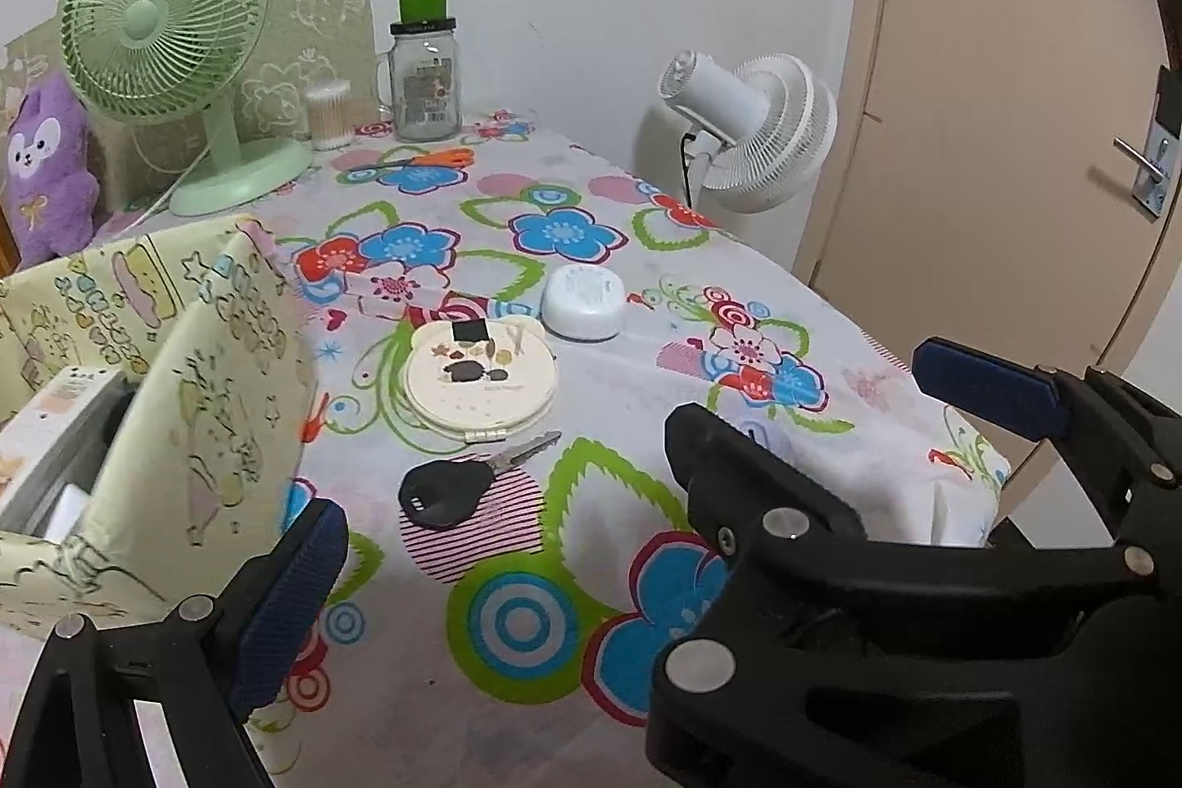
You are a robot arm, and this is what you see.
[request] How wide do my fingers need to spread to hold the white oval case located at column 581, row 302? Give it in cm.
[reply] About 4.5 centimeters.
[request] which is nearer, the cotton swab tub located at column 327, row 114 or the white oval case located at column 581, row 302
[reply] The white oval case.
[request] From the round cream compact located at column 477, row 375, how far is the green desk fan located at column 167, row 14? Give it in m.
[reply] About 0.382 meters.
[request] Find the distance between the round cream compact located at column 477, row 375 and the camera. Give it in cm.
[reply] About 23.2 centimeters.
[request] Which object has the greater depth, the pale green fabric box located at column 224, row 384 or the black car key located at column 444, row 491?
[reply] The black car key.
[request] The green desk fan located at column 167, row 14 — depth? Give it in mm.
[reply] About 241 millimeters.
